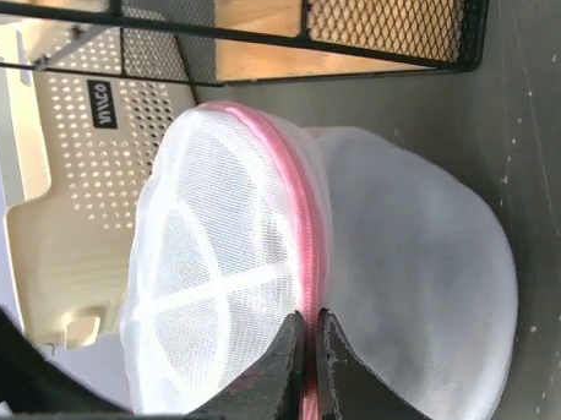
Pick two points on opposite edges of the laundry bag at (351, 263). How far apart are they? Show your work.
Real size ~ 16.2 cm
Opposite edges: (131, 255), (513, 270)
Size in pixels = sqrt((513 - 131)**2 + (270 - 255)**2) = 382 px
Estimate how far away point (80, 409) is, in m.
0.251
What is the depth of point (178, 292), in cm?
17.5
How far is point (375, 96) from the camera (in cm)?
28.4
